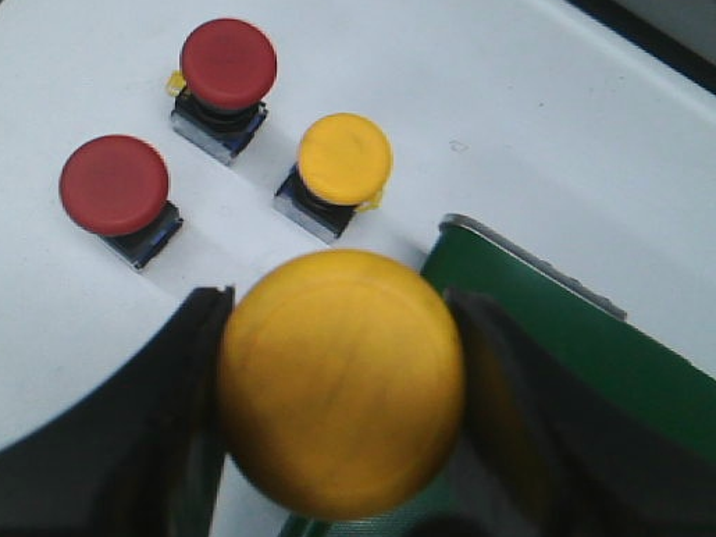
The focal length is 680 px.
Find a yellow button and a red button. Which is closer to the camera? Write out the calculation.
Yellow button: pixel (342, 373), depth ≈ 10.1 cm
Red button: pixel (113, 178), depth ≈ 24.8 cm
Depths: 10.1 < 24.8
Answer: yellow button
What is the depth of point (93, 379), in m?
0.296
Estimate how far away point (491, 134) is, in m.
0.368
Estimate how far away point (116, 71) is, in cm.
33.8
